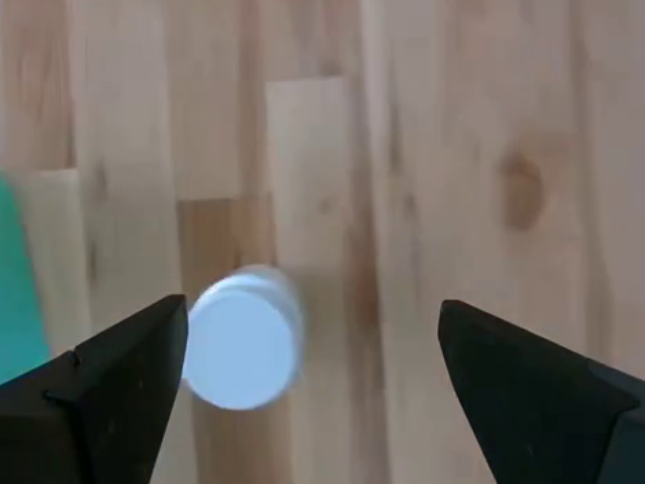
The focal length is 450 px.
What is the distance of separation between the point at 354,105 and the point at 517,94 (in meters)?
0.073

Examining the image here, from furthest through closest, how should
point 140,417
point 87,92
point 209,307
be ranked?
point 87,92
point 209,307
point 140,417

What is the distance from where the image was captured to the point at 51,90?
0.638ft

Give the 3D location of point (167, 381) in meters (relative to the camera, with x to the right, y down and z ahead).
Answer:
(-0.032, 0.029, 0.090)

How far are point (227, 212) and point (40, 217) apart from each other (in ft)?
0.290

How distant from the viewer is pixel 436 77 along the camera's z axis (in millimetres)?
204

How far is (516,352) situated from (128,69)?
195mm

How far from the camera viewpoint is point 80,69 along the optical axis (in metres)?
0.195

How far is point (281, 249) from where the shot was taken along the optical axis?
0.665 ft

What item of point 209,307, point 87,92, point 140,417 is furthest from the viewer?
point 87,92

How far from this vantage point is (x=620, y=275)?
0.211m

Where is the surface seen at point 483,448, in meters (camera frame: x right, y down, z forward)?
(0.033, 0.042, 0.093)

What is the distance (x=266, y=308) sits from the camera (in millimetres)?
132

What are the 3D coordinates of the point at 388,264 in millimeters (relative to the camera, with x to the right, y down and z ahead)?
(29, 10, 206)

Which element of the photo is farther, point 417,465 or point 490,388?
point 417,465

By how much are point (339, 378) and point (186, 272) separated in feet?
0.281

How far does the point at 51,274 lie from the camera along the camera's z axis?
0.645 ft

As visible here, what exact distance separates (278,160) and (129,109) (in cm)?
7.2

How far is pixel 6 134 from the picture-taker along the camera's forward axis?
7.62 inches

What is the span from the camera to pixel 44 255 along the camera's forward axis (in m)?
0.196

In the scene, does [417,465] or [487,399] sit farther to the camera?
[417,465]

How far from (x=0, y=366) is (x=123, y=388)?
13.2 centimetres
